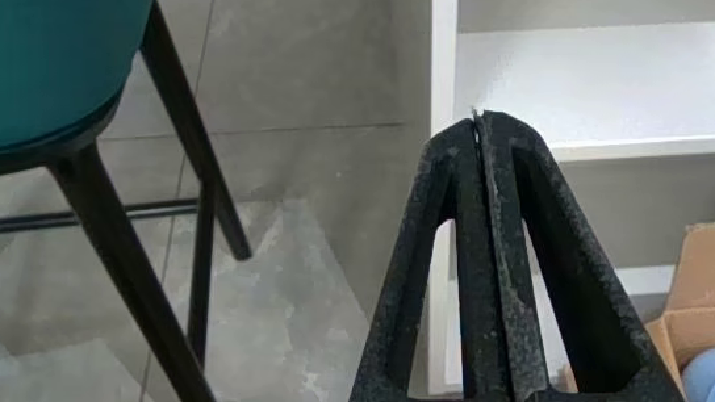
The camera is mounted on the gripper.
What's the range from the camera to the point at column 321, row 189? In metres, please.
Roughly 1.362 m from the viewpoint.
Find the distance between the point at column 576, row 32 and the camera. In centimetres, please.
81.9 cm.
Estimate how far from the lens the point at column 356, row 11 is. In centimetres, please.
Roughly 172.2 cm from the viewpoint.
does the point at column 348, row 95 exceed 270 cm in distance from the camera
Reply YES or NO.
NO
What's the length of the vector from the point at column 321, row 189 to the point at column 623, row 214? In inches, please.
It comes to 19.0 in.
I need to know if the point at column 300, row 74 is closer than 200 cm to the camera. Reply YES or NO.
YES
